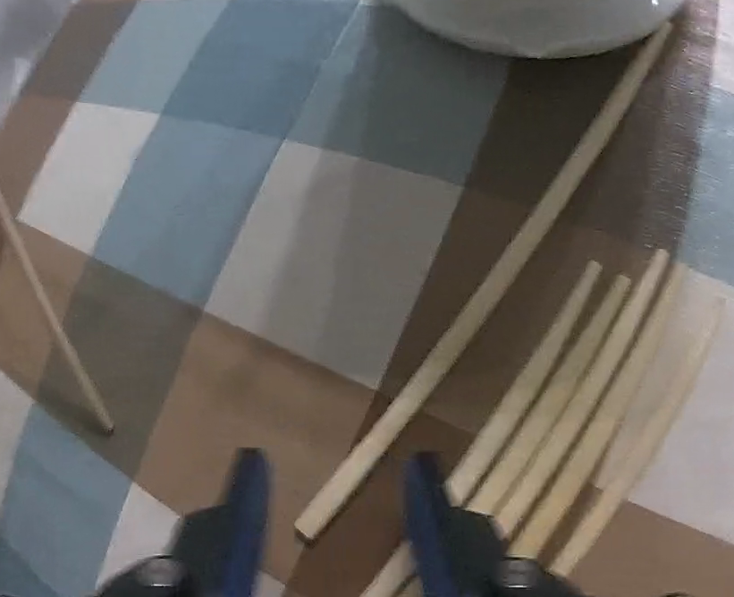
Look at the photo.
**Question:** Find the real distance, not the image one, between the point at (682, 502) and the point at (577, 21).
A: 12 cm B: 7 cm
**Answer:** A

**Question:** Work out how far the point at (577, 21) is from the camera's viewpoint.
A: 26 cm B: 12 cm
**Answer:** B

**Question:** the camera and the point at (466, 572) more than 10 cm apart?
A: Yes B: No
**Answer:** B

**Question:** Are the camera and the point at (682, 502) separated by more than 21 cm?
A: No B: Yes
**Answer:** A

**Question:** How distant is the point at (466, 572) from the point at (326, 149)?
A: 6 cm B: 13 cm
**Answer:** B

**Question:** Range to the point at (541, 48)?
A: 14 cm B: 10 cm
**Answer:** A

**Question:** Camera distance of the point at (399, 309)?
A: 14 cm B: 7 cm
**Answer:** A

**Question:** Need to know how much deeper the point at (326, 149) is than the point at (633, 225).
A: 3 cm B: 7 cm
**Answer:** A

